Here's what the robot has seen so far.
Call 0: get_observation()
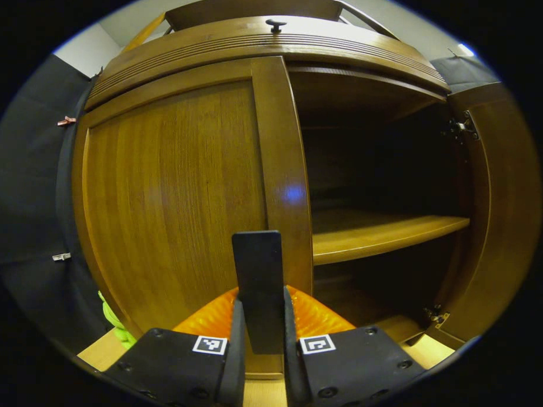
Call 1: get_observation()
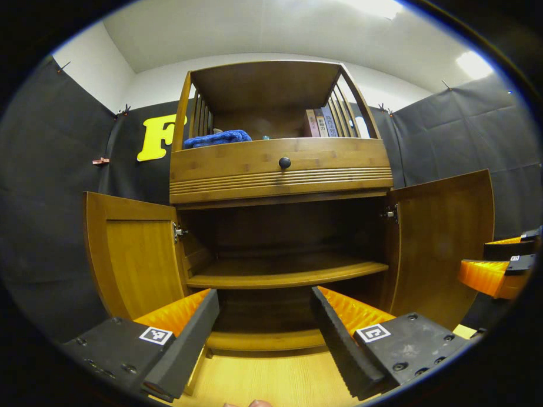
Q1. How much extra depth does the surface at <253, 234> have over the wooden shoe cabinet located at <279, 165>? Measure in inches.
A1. About 13.8 in.

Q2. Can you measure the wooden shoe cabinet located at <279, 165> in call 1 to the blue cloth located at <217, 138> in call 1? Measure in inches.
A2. About 8.4 in, straight-line.

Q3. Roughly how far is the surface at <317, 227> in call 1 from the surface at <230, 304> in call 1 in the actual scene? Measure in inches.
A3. I get 23.4 in.

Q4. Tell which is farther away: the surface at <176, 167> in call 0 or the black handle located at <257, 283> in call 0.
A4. My answer is the surface at <176, 167> in call 0.

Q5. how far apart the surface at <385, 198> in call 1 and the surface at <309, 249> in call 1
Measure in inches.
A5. Estimated: 17.2 in.

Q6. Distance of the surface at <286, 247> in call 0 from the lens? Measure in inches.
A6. The surface at <286, 247> in call 0 sits about 6.0 in away.

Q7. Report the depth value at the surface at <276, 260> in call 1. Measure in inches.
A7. 25.5 in from the camera.

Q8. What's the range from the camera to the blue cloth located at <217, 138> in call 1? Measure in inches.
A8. Depth: 19.2 in.

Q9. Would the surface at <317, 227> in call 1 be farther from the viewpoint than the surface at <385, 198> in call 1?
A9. Yes.

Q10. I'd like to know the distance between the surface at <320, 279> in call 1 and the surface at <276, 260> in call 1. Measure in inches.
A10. Somewhere around 9.8 in.

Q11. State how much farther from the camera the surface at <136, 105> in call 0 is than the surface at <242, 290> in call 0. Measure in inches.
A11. by 1.0 in

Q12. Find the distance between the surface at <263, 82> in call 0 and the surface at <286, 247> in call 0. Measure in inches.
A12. Around 6.7 in, point to point.

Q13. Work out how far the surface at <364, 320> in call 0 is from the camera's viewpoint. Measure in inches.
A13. 13.2 in, roughly.

